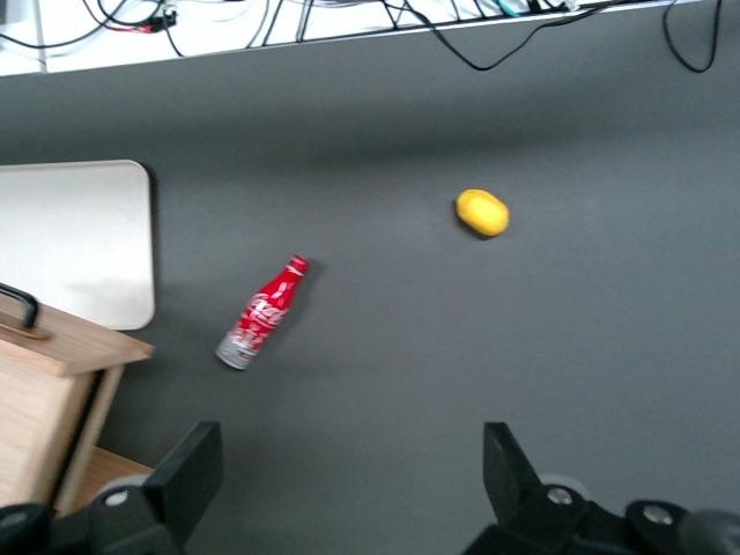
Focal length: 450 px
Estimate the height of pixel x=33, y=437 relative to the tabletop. approx. 296 millimeters
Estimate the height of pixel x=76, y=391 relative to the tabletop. approx. 289 millimeters
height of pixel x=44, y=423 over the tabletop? approx. 297 millimeters
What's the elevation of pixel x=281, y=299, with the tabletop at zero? approx. 48 millimeters
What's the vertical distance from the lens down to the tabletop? approx. 696 millimeters
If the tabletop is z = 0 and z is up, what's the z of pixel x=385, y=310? approx. 0 millimeters
